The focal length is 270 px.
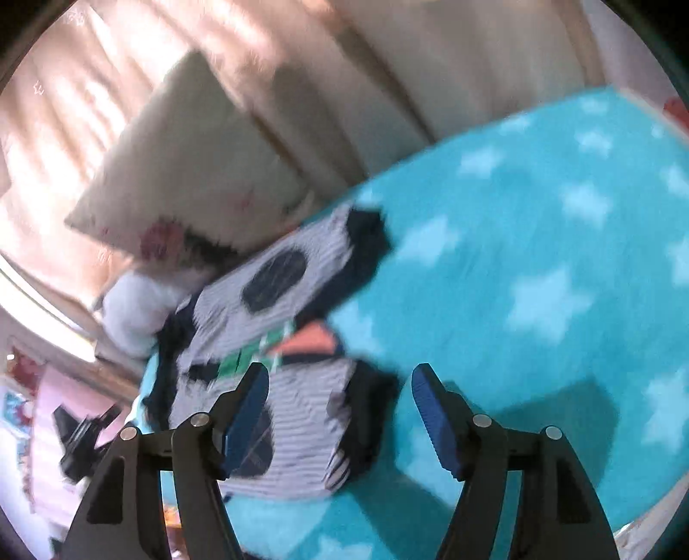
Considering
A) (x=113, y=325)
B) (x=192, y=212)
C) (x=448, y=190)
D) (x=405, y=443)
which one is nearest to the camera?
(x=405, y=443)

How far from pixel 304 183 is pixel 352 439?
0.988 ft

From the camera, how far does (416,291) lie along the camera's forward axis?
0.660 feet

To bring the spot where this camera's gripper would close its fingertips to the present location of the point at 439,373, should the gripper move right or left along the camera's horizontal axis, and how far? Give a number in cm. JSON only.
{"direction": "right", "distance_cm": 6.3}

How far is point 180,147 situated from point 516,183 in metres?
0.322

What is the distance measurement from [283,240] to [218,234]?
3.50 inches

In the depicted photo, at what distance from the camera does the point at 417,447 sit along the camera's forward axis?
13.9cm

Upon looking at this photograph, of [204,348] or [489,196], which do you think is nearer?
[489,196]

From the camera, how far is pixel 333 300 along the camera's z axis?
245 mm

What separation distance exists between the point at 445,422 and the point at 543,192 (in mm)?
210

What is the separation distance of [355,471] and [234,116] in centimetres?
31.5

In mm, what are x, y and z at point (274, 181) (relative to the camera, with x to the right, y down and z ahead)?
(-79, -134, 290)

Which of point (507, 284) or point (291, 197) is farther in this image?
point (291, 197)

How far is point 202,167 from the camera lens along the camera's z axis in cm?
23.0

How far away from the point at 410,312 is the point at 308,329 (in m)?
0.096

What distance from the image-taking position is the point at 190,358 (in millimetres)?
345

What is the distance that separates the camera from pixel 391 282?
22.0cm

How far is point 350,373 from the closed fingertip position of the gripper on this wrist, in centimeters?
3.5

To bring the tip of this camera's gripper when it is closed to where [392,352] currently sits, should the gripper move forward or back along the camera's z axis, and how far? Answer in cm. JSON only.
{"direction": "forward", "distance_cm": 5.8}

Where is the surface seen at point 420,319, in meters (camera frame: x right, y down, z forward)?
(0.058, 0.019, 0.187)

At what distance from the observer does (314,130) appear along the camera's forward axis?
27.7 cm

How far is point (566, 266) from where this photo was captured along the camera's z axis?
13.3cm

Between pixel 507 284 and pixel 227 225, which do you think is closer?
pixel 507 284

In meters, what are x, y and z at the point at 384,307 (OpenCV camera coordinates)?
(0.035, 0.012, 0.213)

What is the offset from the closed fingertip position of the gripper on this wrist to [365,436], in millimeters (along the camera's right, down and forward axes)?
(13, 48, 10)

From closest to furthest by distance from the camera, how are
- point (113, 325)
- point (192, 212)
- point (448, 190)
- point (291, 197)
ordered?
point (448, 190) < point (192, 212) < point (291, 197) < point (113, 325)

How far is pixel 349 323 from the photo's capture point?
225 mm
